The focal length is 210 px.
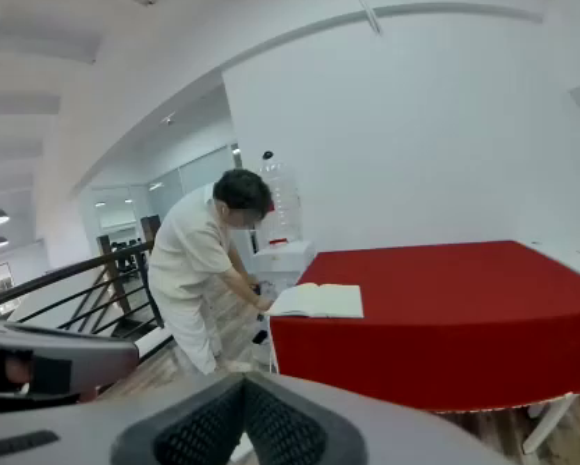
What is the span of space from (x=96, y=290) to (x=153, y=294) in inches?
102.08

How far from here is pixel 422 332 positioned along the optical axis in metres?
0.474

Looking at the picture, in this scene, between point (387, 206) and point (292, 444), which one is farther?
point (387, 206)

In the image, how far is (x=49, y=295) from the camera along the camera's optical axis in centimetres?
170.2

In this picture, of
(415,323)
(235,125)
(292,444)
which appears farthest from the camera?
(235,125)

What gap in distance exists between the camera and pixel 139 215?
426.8cm

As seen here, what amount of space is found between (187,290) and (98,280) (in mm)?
2750

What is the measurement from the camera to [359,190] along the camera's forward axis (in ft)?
4.055

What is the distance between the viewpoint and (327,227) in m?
1.329

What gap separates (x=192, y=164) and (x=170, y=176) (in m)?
0.697

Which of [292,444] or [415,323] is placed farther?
[415,323]

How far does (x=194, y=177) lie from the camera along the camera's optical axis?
13.249ft

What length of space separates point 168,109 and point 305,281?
75.47 inches

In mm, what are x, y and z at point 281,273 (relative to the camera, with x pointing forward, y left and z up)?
(1152, 42, -225)

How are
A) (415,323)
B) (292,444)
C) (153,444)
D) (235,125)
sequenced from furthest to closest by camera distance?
(235,125) → (415,323) → (292,444) → (153,444)

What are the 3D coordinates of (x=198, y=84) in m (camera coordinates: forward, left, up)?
(1.432, 0.651, 1.207)

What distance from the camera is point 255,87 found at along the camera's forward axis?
4.291ft

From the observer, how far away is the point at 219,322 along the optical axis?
7.103 ft

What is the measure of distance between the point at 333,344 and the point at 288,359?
0.542ft

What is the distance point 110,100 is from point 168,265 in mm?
2298

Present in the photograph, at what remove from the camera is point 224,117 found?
3552 millimetres

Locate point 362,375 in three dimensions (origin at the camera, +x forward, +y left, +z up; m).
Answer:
(0.536, -0.233, -0.403)

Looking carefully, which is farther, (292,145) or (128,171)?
(128,171)
